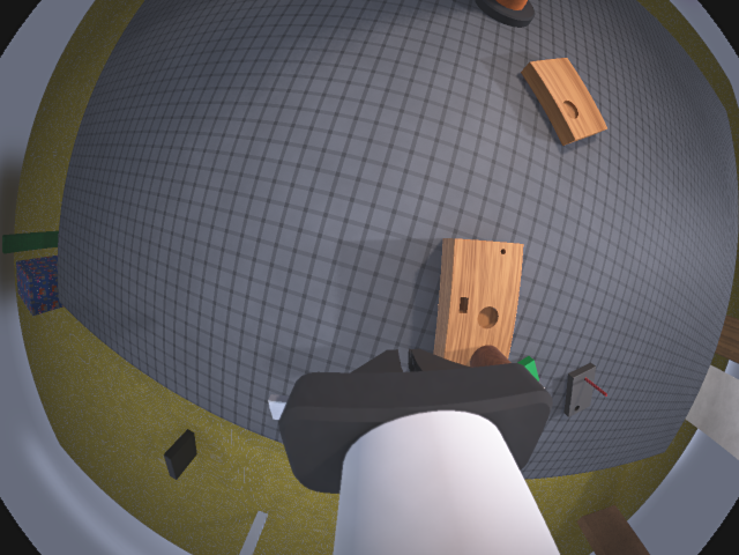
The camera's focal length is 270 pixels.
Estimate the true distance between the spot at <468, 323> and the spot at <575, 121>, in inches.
11 inches.
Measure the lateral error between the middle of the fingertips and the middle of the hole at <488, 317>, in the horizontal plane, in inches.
3 inches.
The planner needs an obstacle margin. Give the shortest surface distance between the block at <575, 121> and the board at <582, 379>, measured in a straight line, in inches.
12 inches.
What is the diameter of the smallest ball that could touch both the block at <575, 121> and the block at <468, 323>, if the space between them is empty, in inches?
6 inches.
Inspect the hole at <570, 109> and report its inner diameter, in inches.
1 inch.
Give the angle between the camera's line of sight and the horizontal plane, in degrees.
81 degrees.
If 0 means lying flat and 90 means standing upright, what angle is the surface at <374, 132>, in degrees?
0 degrees.
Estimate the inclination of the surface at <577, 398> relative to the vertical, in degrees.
89 degrees.
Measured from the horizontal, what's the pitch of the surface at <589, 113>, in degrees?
0 degrees.
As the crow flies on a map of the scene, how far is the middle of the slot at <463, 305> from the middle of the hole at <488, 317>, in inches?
1 inch.
